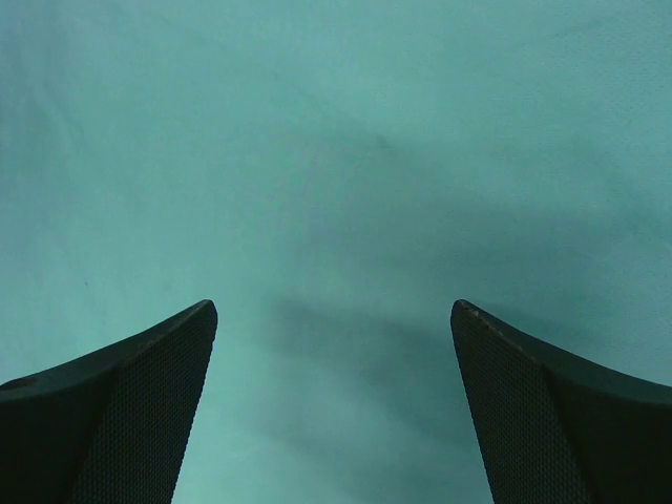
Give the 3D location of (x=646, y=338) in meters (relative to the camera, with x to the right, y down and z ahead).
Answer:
(0.103, 0.027, 0.136)

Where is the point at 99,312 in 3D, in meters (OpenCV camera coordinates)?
(-0.140, 0.033, 0.242)

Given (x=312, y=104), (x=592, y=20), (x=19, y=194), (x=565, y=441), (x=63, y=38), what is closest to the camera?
(x=565, y=441)

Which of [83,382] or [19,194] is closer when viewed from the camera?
[83,382]

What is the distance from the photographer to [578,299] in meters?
0.143

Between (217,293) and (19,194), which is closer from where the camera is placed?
(217,293)

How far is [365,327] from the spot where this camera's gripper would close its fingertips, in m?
0.032

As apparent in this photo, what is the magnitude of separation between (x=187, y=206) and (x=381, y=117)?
4.31 inches

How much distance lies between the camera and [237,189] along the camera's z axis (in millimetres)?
199

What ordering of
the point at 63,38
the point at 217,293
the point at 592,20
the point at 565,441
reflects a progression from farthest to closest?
the point at 63,38, the point at 217,293, the point at 592,20, the point at 565,441

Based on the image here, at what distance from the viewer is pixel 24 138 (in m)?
0.265

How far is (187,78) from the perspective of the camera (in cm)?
20.9

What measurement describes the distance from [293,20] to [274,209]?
0.085 m

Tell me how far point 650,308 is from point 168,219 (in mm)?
213

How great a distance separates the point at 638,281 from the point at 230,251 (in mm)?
167

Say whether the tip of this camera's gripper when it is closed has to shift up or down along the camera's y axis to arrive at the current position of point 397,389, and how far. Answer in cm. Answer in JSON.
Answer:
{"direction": "down", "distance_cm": 3.6}

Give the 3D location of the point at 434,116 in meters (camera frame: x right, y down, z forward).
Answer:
(0.038, -0.055, 0.161)

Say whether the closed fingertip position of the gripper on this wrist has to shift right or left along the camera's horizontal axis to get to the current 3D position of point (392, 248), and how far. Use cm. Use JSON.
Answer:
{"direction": "right", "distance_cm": 2.4}

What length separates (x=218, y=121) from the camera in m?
0.202

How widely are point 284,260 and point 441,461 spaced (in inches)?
4.23

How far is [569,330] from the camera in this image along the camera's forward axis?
0.145 meters

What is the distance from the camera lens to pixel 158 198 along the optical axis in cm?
22.1

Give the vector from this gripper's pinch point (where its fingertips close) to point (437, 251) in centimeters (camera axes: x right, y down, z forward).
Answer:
(4.1, -2.1, 1.3)

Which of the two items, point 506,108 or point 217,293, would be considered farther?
point 217,293

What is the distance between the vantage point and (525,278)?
0.492ft

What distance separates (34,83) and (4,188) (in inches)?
2.91

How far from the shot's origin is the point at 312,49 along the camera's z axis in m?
0.180
